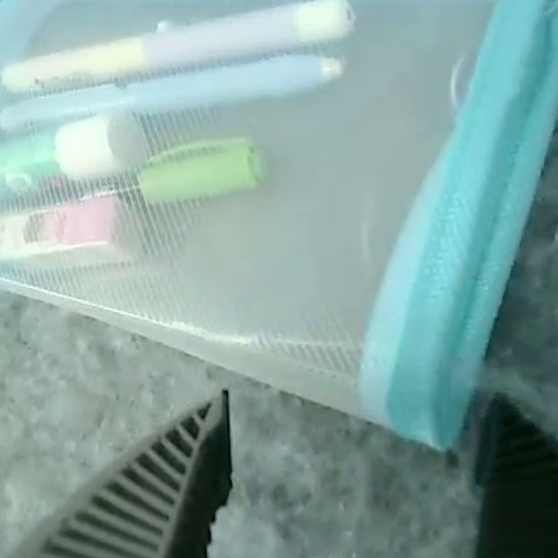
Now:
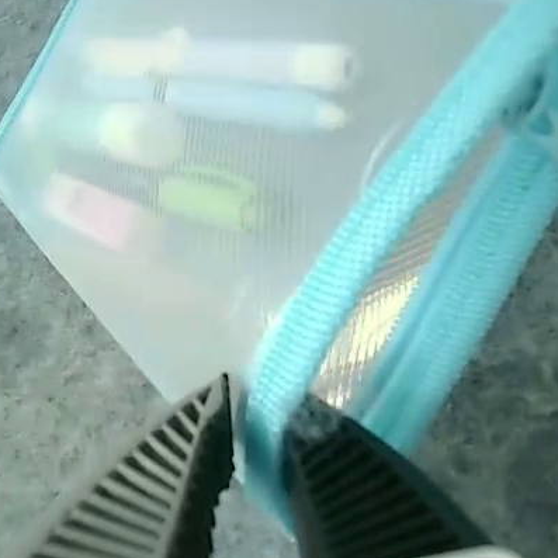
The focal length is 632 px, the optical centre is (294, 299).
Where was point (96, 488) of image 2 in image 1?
on the gripper
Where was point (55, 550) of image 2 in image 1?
on the gripper
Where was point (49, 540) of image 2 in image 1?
on the gripper
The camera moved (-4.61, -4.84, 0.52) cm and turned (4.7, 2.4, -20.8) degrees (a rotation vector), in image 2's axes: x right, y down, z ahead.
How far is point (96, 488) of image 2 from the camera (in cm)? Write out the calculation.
Same point in image 1: it moves with the camera, so can't triangulate
Estimated depth ≈ 9.5 cm
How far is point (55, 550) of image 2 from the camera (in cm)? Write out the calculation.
Same point in image 1: it moves with the camera, so can't triangulate
Estimated depth ≈ 8.4 cm
